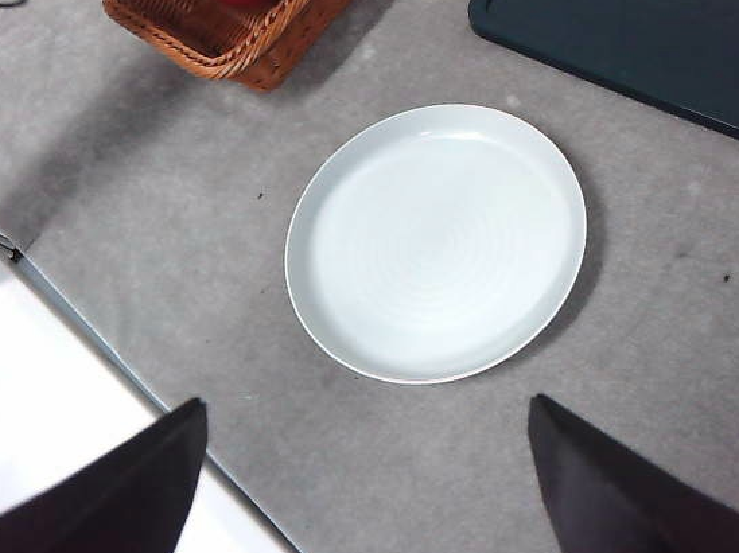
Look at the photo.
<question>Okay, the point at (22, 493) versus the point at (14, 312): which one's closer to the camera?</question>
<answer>point at (22, 493)</answer>
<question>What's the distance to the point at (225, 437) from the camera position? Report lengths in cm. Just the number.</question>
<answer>38.2</answer>
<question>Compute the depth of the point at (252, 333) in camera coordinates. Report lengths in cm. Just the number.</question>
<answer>40.4</answer>
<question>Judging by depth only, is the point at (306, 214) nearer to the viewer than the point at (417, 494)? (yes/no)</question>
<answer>No</answer>
